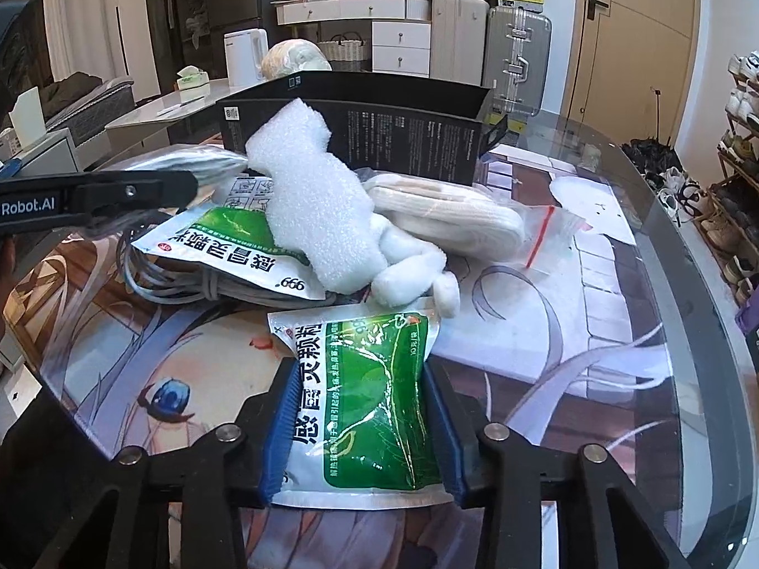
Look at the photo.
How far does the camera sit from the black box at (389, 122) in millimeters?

168

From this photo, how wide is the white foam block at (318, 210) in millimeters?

39

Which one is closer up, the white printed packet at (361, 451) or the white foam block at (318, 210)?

white printed packet

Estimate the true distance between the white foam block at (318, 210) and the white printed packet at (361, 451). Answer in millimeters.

84

